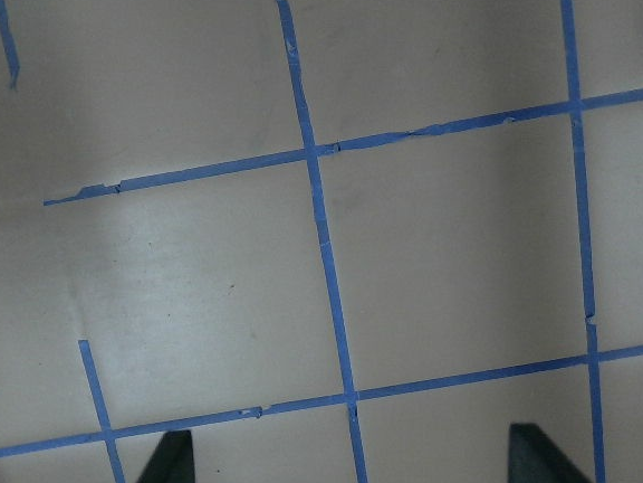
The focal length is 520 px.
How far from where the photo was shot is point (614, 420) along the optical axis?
0.525 metres

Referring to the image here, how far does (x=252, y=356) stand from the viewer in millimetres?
502

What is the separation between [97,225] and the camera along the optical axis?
0.475 metres

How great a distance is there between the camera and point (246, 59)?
0.454 m

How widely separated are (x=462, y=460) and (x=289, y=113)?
1.257 feet

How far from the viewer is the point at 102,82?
454 millimetres

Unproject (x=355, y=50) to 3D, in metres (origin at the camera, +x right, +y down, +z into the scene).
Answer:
(0.029, -0.165, 0.455)

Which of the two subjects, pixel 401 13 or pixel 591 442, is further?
pixel 591 442

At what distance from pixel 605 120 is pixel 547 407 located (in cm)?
28.0

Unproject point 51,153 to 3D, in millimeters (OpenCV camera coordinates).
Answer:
(-243, -79, 464)

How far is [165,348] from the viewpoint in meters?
0.497

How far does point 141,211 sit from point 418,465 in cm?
37.2

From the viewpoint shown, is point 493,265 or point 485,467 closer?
point 493,265

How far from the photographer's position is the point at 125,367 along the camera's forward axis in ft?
1.638

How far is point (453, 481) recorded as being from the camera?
1.743 feet

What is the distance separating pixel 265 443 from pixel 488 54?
1.386 ft

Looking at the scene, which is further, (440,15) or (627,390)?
(627,390)

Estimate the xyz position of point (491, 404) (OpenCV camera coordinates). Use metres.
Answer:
(0.170, 0.162, 0.517)

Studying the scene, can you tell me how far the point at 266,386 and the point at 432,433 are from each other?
6.86 inches

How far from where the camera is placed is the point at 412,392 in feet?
1.682

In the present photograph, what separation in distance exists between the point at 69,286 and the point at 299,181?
0.786ft
